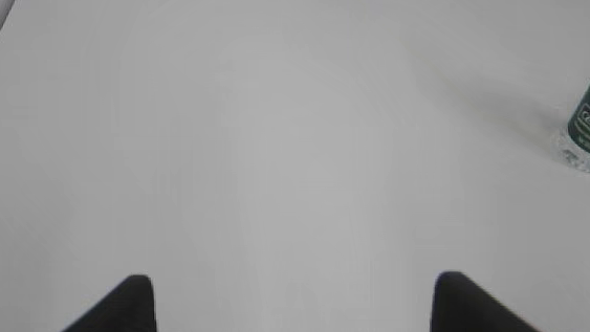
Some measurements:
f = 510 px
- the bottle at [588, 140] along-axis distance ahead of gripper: 32.2 cm.
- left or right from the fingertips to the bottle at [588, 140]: Right.
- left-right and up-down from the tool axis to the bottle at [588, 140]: Right by 25.6 cm and down by 6.8 cm.
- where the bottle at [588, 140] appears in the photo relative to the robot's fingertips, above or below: Above.
